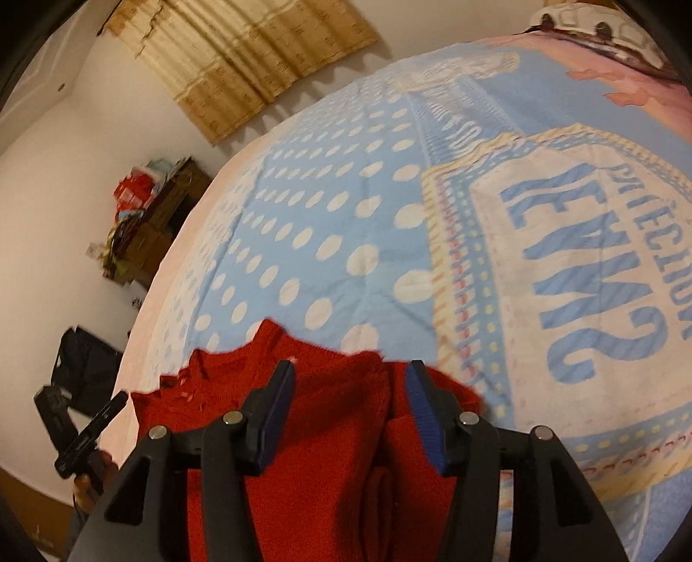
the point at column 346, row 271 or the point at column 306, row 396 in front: The point at column 306, row 396.
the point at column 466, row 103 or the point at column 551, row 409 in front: The point at column 551, row 409.
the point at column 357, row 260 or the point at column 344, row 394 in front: The point at column 344, row 394.
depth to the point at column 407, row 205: 23.6 centimetres.
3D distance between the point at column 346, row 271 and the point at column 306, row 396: 11.8 centimetres.
